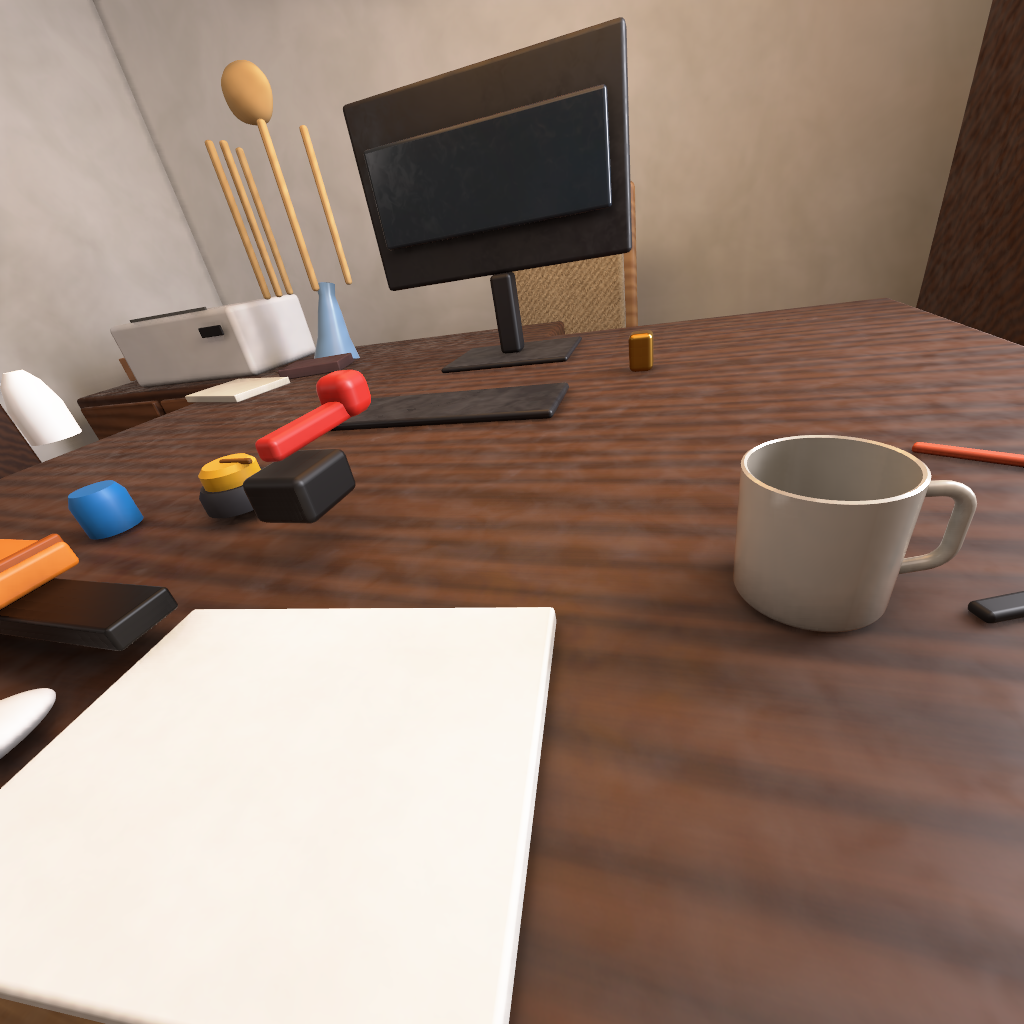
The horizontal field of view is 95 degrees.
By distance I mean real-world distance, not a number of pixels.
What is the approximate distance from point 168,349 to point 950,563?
2.613 metres

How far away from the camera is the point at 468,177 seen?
1.122 meters

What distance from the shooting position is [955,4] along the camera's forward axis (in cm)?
180.4

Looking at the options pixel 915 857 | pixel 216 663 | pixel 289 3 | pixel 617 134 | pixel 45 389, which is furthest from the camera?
pixel 289 3

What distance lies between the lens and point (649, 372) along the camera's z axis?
0.997 m

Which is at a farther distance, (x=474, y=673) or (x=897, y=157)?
(x=897, y=157)

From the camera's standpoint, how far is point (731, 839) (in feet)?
0.776

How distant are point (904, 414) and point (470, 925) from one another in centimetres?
75.9

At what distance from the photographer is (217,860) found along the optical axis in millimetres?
250

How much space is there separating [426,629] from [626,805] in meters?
0.193

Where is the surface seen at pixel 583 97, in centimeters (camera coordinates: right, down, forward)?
(15.2, -88.0, 98.9)

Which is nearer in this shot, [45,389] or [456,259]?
[45,389]

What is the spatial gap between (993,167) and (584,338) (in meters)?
1.231

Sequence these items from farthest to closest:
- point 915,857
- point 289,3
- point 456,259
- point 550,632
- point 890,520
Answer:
point 289,3, point 456,259, point 550,632, point 890,520, point 915,857

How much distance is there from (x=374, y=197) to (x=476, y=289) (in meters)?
1.722

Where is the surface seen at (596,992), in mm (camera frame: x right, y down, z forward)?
(36, 203, 197)

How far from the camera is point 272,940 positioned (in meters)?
0.215

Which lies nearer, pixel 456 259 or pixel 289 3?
pixel 456 259

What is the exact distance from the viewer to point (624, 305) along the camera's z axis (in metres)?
2.021

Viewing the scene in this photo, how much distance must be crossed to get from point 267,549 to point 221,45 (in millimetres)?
3493

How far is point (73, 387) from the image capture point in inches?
99.45

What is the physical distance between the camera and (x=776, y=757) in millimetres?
268

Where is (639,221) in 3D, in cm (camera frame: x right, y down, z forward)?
(66.6, -151.8, 243.5)
